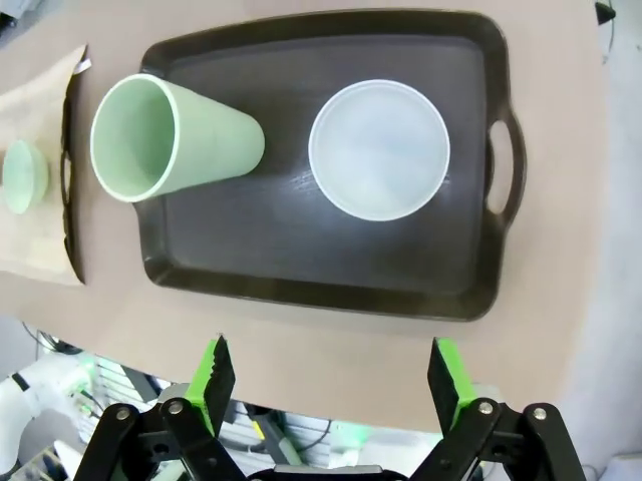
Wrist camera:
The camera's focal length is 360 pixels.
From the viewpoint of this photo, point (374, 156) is 0.33m away.
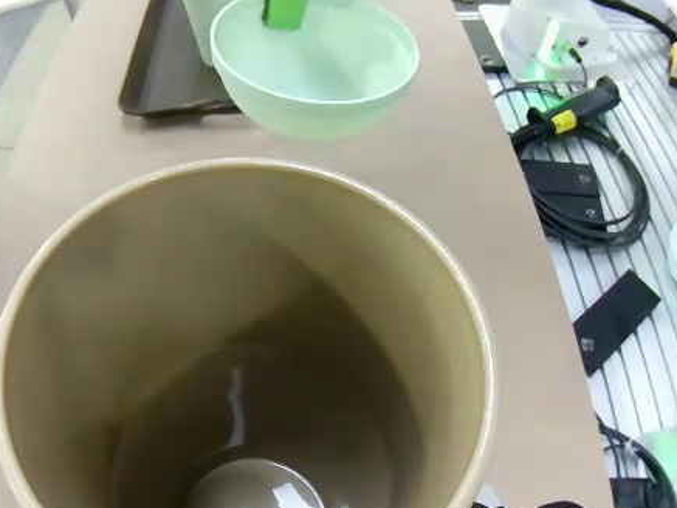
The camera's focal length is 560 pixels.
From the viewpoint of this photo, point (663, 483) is 0.46m away.
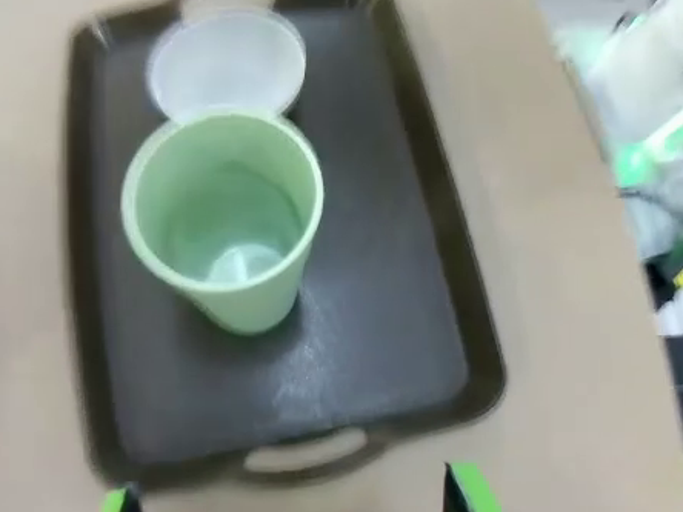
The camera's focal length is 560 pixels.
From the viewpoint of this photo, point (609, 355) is 0.40m away.
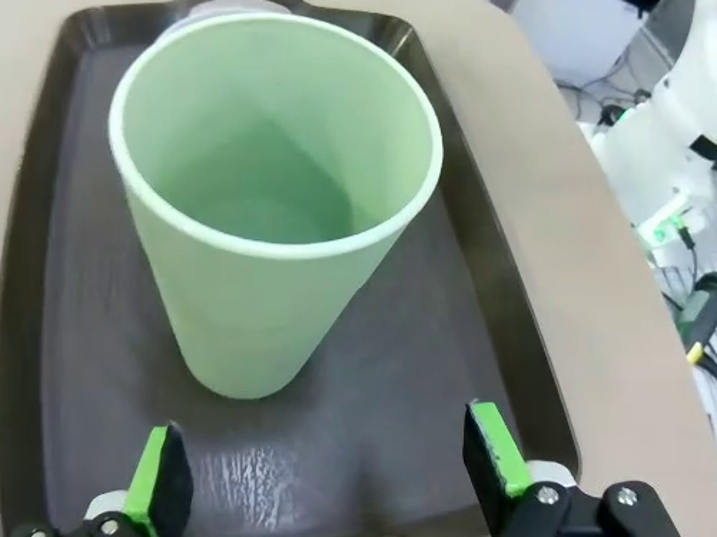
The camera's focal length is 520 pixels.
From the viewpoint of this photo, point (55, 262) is 0.26m away.
